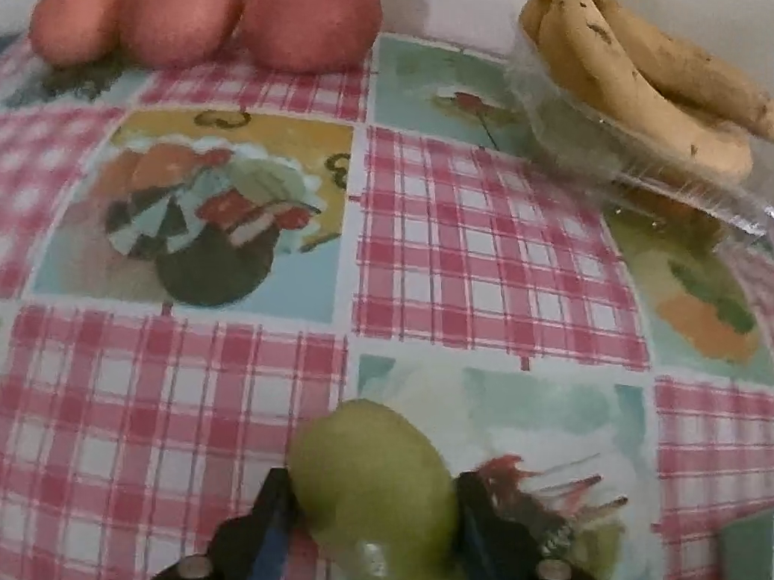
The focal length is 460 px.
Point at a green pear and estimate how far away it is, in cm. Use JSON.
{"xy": [374, 490], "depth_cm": 10.3}
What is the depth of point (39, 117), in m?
0.177
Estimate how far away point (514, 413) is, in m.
0.149
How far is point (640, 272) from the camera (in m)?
0.193
